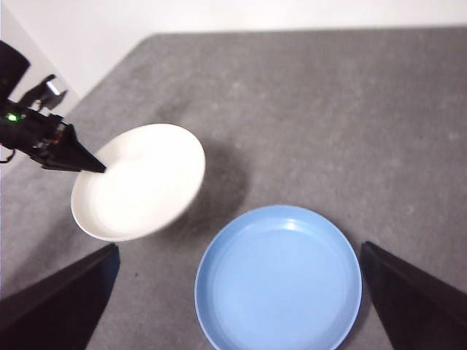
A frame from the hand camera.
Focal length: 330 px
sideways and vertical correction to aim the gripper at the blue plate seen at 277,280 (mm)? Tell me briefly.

Translate 47 millimeters to the right and 199 millimeters down.

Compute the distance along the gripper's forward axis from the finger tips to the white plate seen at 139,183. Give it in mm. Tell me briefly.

Around 352 millimeters to go.

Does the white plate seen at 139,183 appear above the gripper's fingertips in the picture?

Yes.

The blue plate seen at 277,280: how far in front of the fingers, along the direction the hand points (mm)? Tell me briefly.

I'd say 229 millimeters.

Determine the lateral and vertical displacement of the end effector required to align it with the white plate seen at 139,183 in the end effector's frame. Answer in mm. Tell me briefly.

It's 150 millimeters to the left and 120 millimeters down.

